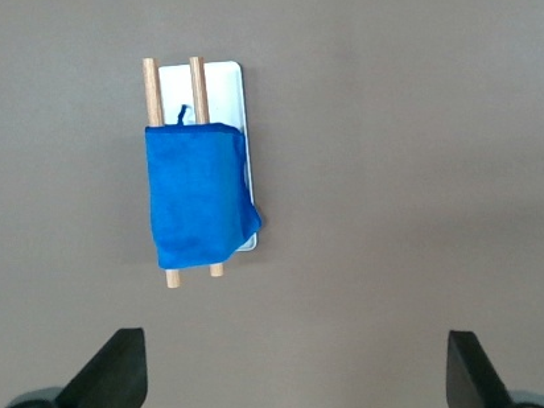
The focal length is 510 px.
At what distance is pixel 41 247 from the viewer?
717mm

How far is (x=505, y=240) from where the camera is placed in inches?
25.42

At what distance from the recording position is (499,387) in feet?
0.387

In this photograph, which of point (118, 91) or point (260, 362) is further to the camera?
point (260, 362)

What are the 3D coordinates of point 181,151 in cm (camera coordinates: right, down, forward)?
(-9.2, -5.6, 54.2)

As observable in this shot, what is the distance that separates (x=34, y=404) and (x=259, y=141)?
55.1 cm

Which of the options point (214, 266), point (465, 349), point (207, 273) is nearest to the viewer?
point (465, 349)

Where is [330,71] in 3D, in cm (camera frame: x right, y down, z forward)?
(7.4, -16.7, 63.3)

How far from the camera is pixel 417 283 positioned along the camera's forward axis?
2.195 ft

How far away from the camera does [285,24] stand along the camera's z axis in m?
0.629

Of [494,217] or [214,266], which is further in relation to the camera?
[494,217]

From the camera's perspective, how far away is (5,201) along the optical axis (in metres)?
0.711

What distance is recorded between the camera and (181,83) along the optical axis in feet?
2.142

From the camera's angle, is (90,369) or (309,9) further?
(309,9)

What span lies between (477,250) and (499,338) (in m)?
0.127

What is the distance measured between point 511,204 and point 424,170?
0.123 m

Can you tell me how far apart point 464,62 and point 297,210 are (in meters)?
0.284

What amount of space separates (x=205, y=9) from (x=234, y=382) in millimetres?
493

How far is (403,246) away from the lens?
662 mm

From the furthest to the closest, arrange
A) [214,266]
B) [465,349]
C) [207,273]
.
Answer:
[207,273] > [214,266] > [465,349]

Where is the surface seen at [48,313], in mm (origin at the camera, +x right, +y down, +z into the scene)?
(-298, 145, 733)

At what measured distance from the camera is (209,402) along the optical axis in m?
0.731

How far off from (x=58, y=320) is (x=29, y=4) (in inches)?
16.27
